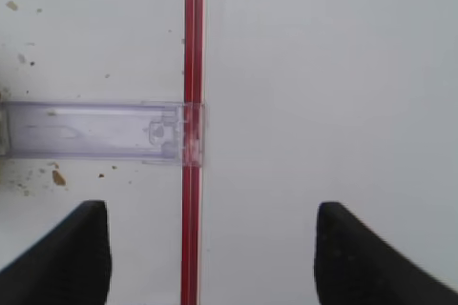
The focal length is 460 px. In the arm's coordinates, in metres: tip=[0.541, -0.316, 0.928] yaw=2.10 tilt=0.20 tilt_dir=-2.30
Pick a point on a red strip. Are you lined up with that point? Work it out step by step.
Red strip: at (193, 86)
Where the gripper would land: (228, 116)
Gap right in the image ≈ -0.021 m
Gap up in the image ≈ 0.018 m
Image right, in the arm's axes = (cos(yaw), sin(yaw)) = (cos(2.10), sin(2.10)) = (-0.505, 0.863)
Image up, in the arm's axes = (-sin(yaw), cos(yaw)) = (-0.863, -0.505)
Move = gap right · image right + gap up · image up = -0.021 · (-0.505, 0.863) + 0.018 · (-0.863, -0.505) = (-0.005, -0.027) m
Goal = tip + move = (0.541, -0.316) + (-0.005, -0.027) = (0.536, -0.343) m
Distance to move = √((-0.005)² + (-0.027)²) = 0.027 m
Lined up (within 0.02 m)? 0.027 ≥ 0.02, so no
